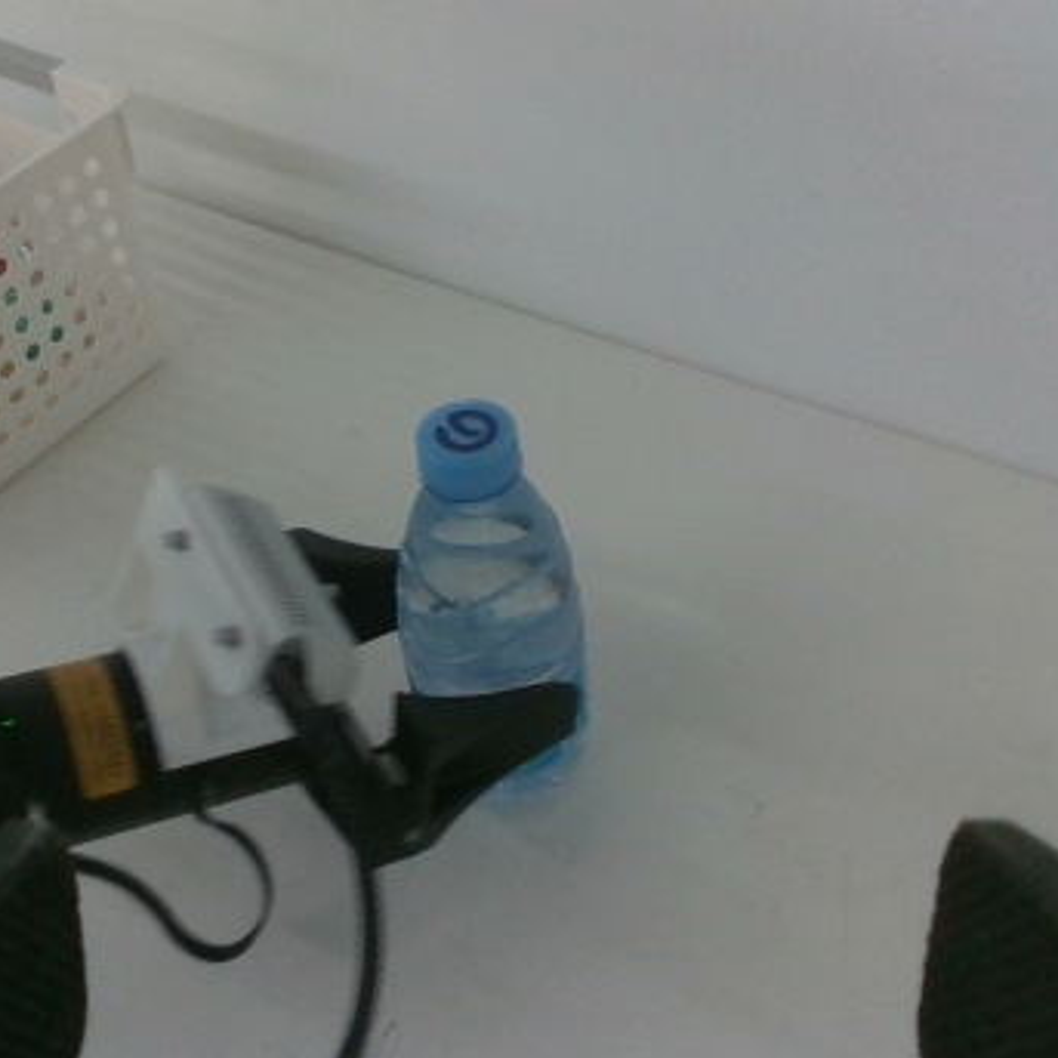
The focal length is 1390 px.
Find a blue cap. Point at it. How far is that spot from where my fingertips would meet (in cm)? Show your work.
Where the fingertips would meet: pixel (506, 925), depth ≈ 11.9 cm
Blue cap: pixel (467, 458), depth ≈ 40.3 cm
Forward = object depth − fingertip depth = 40.3 − 11.9 = 28.4 cm
Right of the fingertips ≈ 0.4 cm
Down from the fingertips ≈ -5.9 cm
Distance = √(forward² + right² + down²) = √(28.4² + 0.4² + (-5.9)²) = 29.0 cm
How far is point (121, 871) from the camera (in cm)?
52.3
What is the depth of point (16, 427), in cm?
66.0
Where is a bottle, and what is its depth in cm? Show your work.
Position in the image: (485, 615)
Edge pixels: (398, 618), (574, 583)
Size in pixels = √((574 − 398)² + (618 − 583)²) = 179 px
Actual size ≈ 5.9 cm
Distance from the camera = focal length × actual size ÷ size in pixels = 1390 × 5.9 ÷ 179 = 45.8 cm
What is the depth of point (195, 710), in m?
0.41
